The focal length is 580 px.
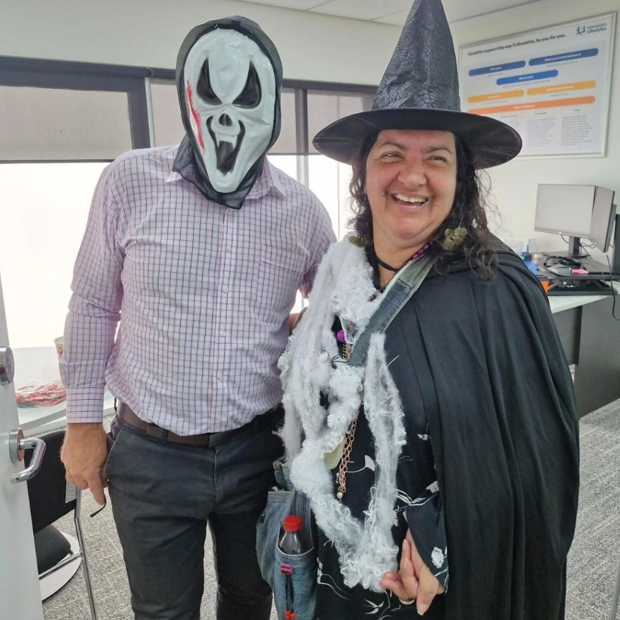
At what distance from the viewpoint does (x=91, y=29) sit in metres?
3.19

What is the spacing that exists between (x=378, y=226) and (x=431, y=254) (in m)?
0.13

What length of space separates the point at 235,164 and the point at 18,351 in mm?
1614

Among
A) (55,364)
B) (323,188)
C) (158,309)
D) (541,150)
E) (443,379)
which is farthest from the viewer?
(323,188)

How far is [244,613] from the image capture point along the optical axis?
135 cm

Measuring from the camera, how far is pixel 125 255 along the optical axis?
3.93 ft

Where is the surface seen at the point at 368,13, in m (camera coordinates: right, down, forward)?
(0.41, -2.09, 4.08)

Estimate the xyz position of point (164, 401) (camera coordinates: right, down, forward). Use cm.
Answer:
(-29, 18, 116)

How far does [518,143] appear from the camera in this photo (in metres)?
1.07

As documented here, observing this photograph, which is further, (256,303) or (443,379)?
(256,303)

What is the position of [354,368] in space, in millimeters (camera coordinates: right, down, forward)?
(77, 101, 1007)

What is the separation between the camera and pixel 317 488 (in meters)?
1.04

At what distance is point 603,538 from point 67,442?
1.97 meters

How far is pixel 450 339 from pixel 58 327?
3.61 meters

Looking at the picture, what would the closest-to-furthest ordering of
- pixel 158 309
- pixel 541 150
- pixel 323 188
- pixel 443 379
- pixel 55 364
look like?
1. pixel 443 379
2. pixel 158 309
3. pixel 55 364
4. pixel 541 150
5. pixel 323 188

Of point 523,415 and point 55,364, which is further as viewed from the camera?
point 55,364

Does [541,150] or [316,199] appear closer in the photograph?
[316,199]

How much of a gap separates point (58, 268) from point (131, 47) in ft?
4.86

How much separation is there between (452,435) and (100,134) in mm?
3107

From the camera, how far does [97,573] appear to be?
6.81 feet

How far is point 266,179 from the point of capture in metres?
1.25

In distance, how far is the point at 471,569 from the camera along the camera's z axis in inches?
38.0

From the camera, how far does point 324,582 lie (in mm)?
1075
